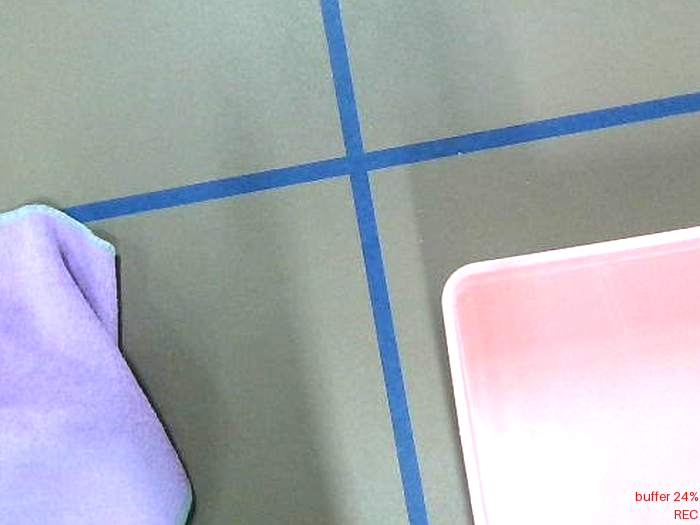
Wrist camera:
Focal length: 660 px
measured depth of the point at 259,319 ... 369 mm
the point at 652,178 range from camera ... 351 mm
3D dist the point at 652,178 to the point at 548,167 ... 56 mm
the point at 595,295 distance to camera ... 349 mm
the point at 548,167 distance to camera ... 356 mm
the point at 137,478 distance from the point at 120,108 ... 204 mm
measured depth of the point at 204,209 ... 373 mm
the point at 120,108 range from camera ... 377 mm
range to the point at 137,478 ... 357 mm
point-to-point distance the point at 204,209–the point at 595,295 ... 220 mm
